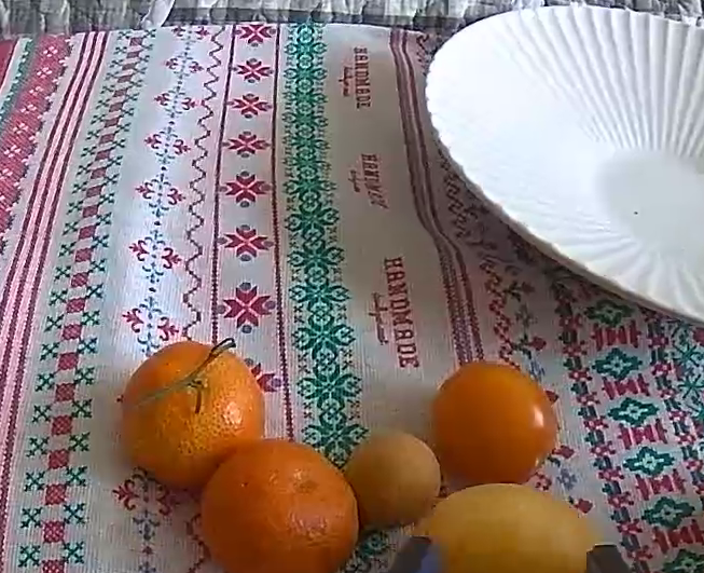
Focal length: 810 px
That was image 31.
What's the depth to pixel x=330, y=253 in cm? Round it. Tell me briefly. In camera coordinates, pixel x=330, y=253 has a depth of 28 centimeters.
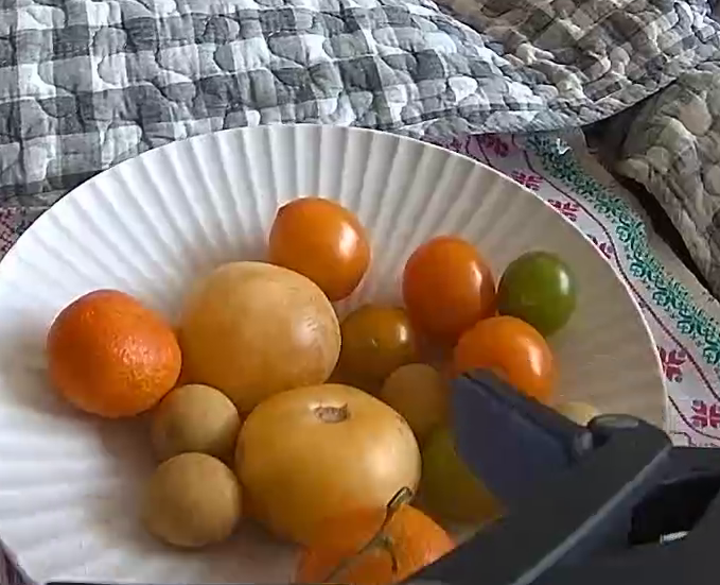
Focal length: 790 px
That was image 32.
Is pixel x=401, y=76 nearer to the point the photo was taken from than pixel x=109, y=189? No.
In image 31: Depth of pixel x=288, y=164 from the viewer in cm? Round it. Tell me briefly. From the lens, pixel x=288, y=164 is about 31 centimeters away.
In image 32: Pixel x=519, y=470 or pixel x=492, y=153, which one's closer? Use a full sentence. In the depth comparison of pixel x=492, y=153 and pixel x=519, y=470, the closer one is pixel x=519, y=470.
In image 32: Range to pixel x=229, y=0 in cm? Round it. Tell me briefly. The depth of pixel x=229, y=0 is 33 centimeters.
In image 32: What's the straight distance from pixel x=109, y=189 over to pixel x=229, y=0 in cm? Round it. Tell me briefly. The straight-line distance between pixel x=109, y=189 and pixel x=229, y=0 is 12 centimeters.
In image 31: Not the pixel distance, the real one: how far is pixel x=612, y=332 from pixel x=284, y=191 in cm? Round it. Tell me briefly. The straight-line distance between pixel x=612, y=332 and pixel x=284, y=191 is 13 centimeters.
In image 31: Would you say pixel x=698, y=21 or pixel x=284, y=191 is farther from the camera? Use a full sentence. Ranking pixel x=698, y=21 and pixel x=284, y=191 by depth, the farther comes out as pixel x=698, y=21.
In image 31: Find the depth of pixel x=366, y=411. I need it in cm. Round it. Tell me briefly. Looking through the camera, pixel x=366, y=411 is about 24 centimeters away.
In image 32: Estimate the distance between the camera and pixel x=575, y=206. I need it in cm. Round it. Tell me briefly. The photo places pixel x=575, y=206 at a depth of 35 centimeters.
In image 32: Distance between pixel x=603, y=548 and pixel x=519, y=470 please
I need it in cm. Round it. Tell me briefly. The straight-line distance between pixel x=603, y=548 and pixel x=519, y=470 is 4 centimeters.
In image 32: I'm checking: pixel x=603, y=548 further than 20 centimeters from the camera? No.
